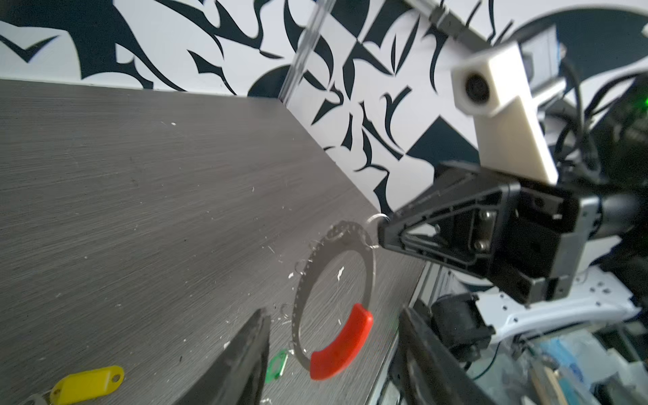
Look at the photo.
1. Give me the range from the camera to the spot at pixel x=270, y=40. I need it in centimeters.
67.9 cm
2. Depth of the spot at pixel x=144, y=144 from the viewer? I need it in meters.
0.414 m
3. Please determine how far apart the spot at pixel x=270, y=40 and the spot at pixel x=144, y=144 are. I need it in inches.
18.3 in
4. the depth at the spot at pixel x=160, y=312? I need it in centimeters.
27.8 cm
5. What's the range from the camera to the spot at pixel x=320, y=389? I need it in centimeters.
31.7 cm
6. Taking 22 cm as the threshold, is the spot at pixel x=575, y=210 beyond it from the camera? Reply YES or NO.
NO
